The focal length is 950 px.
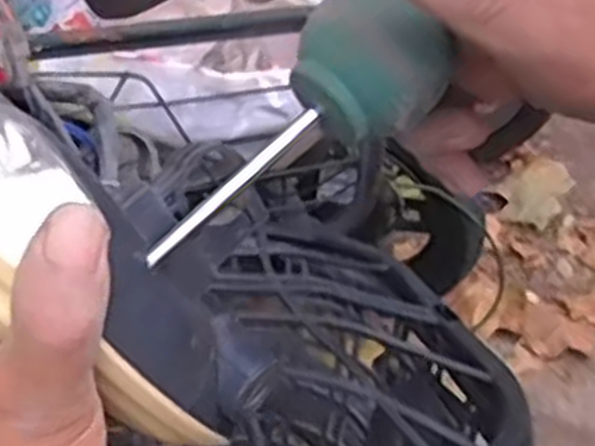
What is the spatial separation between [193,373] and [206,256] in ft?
0.118

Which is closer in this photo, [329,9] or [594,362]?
[329,9]

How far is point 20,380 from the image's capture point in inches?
9.62

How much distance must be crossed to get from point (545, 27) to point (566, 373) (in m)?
1.021

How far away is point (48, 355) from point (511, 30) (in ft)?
0.482

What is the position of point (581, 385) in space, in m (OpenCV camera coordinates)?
(0.357, 0.203, 1.194)

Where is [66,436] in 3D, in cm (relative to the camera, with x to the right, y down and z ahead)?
(-6.0, 5.5, 25.2)

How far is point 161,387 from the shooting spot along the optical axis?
27.4 cm

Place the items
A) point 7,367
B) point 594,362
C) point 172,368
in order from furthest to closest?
point 594,362 → point 172,368 → point 7,367

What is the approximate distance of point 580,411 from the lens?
3.834ft

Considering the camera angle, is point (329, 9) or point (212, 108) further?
point (212, 108)

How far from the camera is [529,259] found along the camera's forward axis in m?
1.345

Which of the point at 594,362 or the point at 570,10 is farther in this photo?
the point at 594,362

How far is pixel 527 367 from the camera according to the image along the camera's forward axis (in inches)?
47.71

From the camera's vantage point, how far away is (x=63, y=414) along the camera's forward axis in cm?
24.9

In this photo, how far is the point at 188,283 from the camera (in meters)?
0.289

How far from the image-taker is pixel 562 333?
48.86 inches

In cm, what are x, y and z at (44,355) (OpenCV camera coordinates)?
(-6.2, 3.2, 23.6)

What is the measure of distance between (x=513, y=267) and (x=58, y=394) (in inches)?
45.02

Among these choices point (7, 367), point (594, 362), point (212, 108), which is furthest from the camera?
point (594, 362)

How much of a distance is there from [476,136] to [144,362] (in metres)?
0.131

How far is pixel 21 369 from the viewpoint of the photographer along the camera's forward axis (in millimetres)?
242

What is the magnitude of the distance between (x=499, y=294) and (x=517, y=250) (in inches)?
4.93
